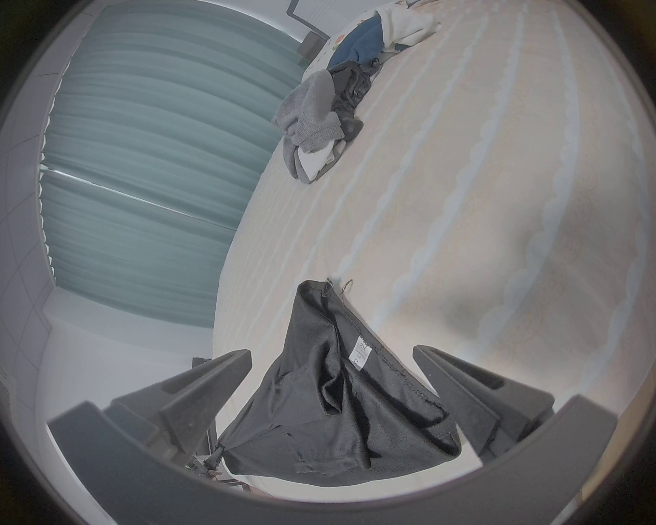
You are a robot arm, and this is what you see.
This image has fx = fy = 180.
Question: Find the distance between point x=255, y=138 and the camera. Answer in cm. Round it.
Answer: ~117 cm

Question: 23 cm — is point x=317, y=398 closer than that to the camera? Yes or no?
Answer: yes

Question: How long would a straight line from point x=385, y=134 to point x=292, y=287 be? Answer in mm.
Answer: ~283 mm

